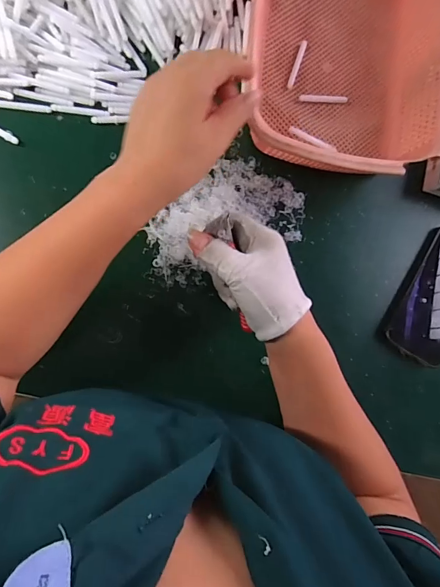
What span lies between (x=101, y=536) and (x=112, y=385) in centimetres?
23.8

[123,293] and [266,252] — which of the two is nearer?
[266,252]

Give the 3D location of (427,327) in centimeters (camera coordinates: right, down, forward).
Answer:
(23.9, 3.9, 42.9)

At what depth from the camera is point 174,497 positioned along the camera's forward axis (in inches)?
7.08

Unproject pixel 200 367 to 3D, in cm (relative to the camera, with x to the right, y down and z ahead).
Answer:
(-2.1, 8.0, 39.0)

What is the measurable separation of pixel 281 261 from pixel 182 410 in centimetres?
14.3

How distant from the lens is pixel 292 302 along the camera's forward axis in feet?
0.995

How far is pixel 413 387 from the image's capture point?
43.7 centimetres

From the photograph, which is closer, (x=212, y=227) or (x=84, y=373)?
(x=212, y=227)

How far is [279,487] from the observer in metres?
0.226

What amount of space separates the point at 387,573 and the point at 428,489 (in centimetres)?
73.0

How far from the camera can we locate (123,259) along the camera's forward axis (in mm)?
388

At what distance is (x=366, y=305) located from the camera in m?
0.435

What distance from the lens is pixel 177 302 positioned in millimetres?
397

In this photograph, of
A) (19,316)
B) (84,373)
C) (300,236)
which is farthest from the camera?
(300,236)

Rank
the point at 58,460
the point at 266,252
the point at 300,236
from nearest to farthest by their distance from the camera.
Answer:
the point at 58,460 < the point at 266,252 < the point at 300,236

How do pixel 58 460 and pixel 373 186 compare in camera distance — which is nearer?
pixel 58 460

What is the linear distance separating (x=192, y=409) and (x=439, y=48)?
44.2 centimetres

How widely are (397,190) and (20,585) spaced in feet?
1.588

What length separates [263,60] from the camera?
0.431m

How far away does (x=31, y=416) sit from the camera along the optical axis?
8.48 inches

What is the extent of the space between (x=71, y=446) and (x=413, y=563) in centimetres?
21.7

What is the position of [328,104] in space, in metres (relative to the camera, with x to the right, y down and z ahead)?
(0.126, -0.219, 0.442)
